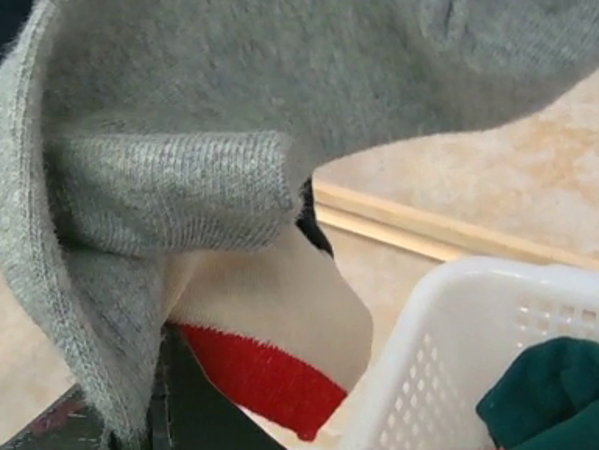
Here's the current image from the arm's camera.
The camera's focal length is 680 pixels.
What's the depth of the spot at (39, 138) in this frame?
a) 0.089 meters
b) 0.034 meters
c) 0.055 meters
a
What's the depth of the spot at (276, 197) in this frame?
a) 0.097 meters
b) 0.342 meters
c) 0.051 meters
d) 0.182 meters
a
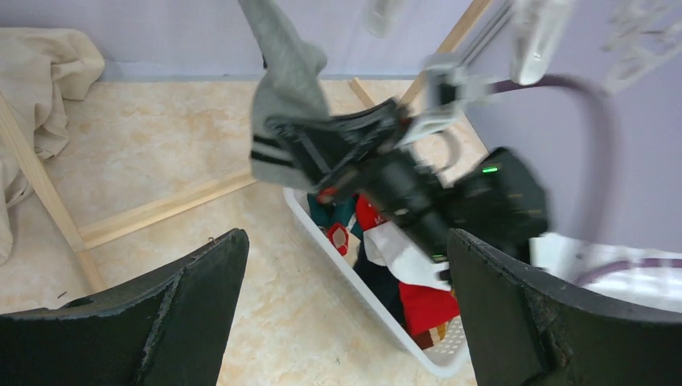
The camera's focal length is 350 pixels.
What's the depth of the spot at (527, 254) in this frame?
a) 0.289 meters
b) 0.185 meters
a
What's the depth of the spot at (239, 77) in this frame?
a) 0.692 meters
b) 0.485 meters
a
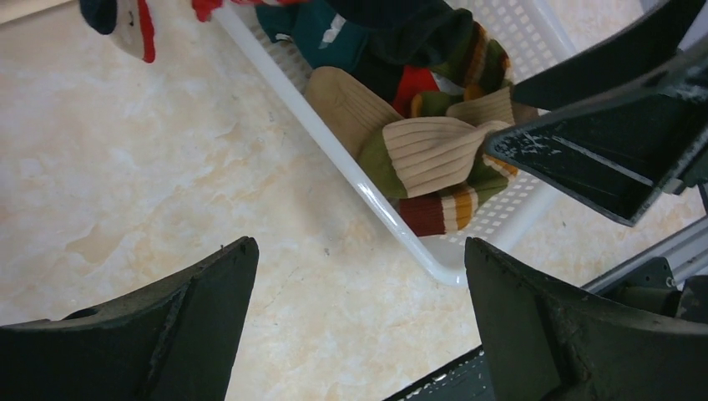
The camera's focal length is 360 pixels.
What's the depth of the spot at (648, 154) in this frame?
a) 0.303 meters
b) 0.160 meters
b
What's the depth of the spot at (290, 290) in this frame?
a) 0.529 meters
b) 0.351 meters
b
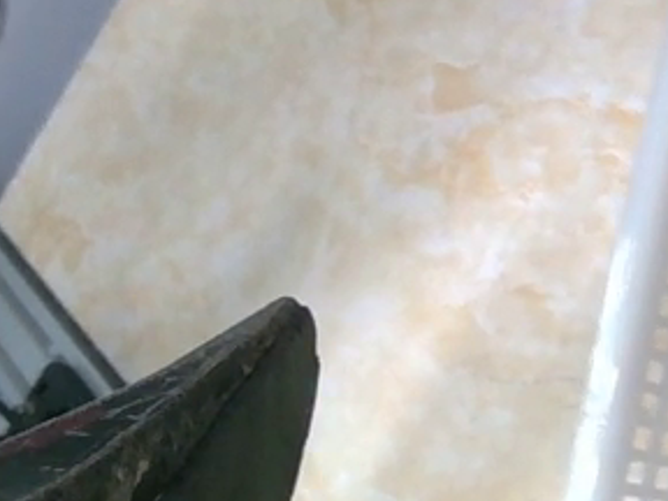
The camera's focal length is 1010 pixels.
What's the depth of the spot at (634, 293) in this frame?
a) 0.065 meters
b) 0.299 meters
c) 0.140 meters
b
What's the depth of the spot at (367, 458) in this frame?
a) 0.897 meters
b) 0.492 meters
b
